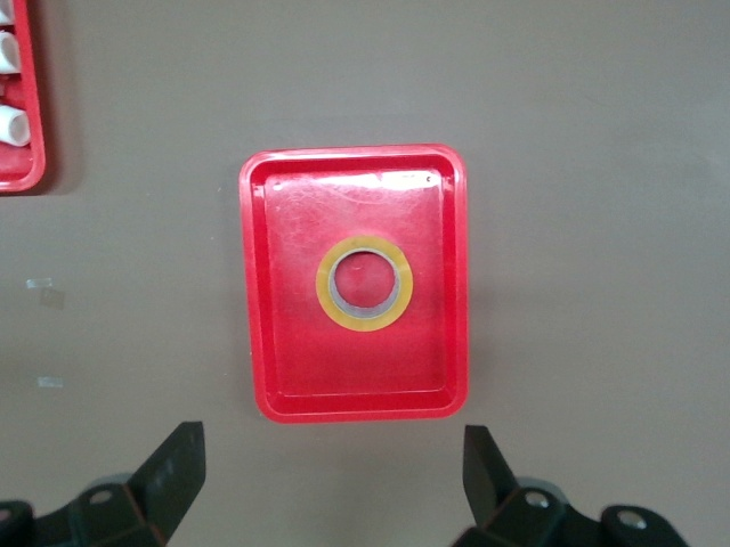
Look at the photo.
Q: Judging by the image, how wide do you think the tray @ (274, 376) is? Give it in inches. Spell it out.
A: ten inches
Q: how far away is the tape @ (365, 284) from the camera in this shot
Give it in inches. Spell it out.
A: twenty-two inches
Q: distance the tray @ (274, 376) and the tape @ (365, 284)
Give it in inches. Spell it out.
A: seven inches
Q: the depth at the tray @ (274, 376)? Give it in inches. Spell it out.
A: twenty-two inches
